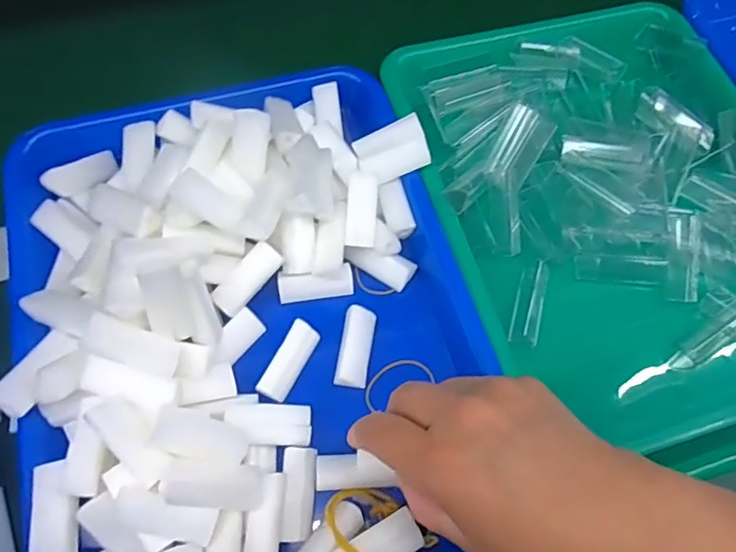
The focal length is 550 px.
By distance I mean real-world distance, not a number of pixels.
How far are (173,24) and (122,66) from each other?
0.148 m

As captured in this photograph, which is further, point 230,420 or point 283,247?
point 283,247

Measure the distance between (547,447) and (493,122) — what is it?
0.809 feet

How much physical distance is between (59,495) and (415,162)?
10.44 inches

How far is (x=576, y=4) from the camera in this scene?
5.383 ft

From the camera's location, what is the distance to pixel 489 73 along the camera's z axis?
16.13 inches

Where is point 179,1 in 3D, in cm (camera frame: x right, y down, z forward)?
(-35.6, -52.0, 106.1)

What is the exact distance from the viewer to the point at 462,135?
39.4cm

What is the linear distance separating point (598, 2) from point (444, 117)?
1.508 m

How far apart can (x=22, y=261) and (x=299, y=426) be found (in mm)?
189

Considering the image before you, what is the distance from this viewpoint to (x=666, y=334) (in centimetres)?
34.9

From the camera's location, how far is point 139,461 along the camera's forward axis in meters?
0.258

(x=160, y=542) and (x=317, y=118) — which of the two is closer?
(x=160, y=542)

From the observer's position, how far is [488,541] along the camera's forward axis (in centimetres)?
21.1

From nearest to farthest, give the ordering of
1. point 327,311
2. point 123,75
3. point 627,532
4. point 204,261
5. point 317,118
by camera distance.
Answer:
1. point 627,532
2. point 204,261
3. point 327,311
4. point 317,118
5. point 123,75

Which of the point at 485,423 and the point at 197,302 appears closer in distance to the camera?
the point at 485,423

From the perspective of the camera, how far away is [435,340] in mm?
338

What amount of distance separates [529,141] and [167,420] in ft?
0.931

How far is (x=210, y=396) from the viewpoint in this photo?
0.974ft

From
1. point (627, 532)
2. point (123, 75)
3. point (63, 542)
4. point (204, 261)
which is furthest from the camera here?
point (123, 75)

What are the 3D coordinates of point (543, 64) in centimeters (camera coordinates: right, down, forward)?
(13.4, -16.1, 41.8)

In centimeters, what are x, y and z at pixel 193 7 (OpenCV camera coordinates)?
(-34.0, -52.5, 109.3)

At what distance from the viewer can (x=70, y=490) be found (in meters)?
0.264
